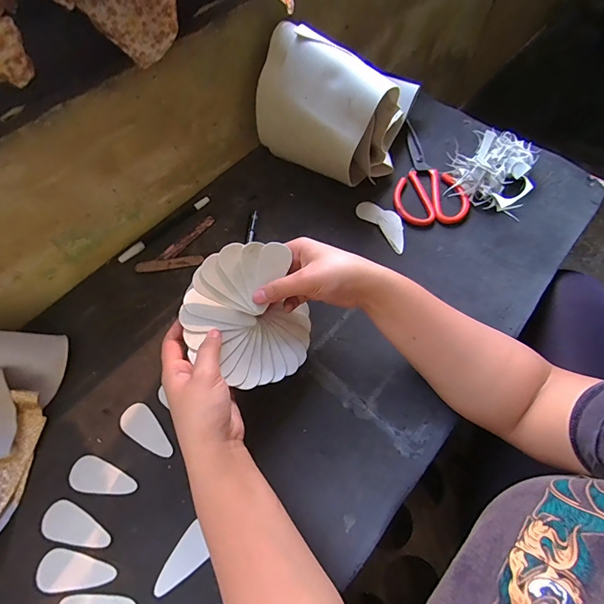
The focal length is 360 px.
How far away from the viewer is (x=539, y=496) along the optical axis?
0.936 feet

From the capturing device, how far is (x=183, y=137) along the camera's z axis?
466mm

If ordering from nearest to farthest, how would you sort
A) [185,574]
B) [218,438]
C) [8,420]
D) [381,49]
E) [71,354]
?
1. [218,438]
2. [185,574]
3. [8,420]
4. [71,354]
5. [381,49]

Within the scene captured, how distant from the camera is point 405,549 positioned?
0.486m

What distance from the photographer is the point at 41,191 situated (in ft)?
1.221

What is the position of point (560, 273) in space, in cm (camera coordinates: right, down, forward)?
(33.8, -3.8, 47.4)

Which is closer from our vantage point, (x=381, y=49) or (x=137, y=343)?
(x=137, y=343)

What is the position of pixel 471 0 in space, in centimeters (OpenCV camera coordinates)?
(36.0, -63.9, 76.9)

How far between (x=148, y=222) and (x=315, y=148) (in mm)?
248

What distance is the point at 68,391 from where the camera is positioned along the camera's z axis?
410 millimetres

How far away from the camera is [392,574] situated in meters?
0.482

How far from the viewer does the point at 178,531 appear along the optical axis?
34.8cm

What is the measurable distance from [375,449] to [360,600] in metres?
0.264

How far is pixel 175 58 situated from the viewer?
0.396 metres

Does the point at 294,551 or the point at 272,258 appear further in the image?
the point at 272,258

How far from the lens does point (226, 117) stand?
1.617 feet

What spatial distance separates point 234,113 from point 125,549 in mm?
523

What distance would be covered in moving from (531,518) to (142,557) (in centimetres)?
33.4

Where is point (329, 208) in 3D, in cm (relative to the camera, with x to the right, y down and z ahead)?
(3.9, -13.4, 52.1)

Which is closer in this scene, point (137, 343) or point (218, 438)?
point (218, 438)

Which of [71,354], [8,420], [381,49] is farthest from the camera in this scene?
[381,49]

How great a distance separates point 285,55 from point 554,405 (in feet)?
1.562

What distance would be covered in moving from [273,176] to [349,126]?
0.503 feet
